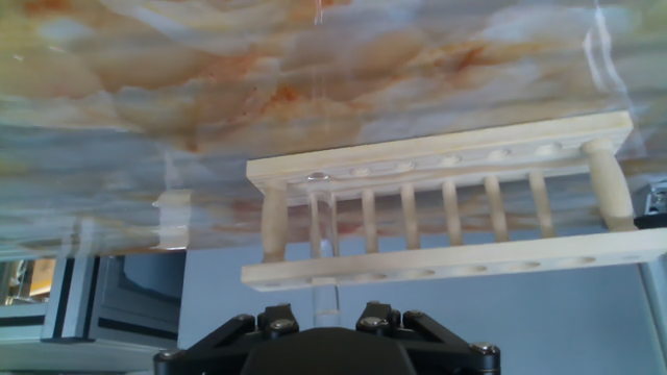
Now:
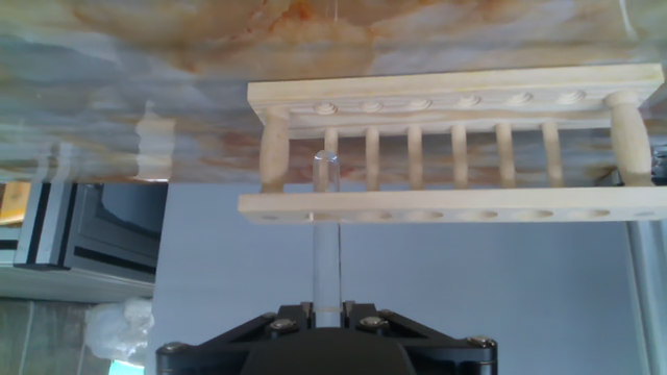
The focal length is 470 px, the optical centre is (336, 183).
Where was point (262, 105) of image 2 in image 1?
[260, 180]
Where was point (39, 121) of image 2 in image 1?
[61, 203]
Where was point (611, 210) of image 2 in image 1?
[596, 257]
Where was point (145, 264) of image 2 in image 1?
[167, 330]
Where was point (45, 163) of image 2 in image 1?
[68, 240]
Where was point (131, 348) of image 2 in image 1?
out of view
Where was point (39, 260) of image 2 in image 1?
[64, 334]
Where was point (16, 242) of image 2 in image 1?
[43, 317]
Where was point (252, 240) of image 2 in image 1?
[269, 300]
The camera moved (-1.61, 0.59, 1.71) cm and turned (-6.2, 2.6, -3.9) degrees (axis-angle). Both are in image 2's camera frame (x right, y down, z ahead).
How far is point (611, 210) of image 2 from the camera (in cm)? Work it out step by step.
Match in image 1: (596, 257)
Lens distortion: small
Without the rotation = (596, 257) rotated by (6.2, -2.6, 3.9) degrees = (562, 221)
Disparity in x = 562 − 611 = -49 px
Pixels from centre = 562 − 336 = 226 px
Depth = (focal length × move right − pixels from centre × move ahead) ÷ disparity = (470 × (-1.61) − 226 × 1.71) ÷ (-49) = (-756.7 − 386.46) ÷ (-49) = -1143.16 ÷ (-49) = 23.3 cm
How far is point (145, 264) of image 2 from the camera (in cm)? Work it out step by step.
Match in image 1: (167, 330)
Lens distortion: small
Without the rotation = (167, 330) rotated by (6.2, -2.6, 3.9) degrees = (139, 266)
Disparity in x = 139 − 145 = -6 px, too small to triangulate
Estimated depth ≈ 75.5 cm
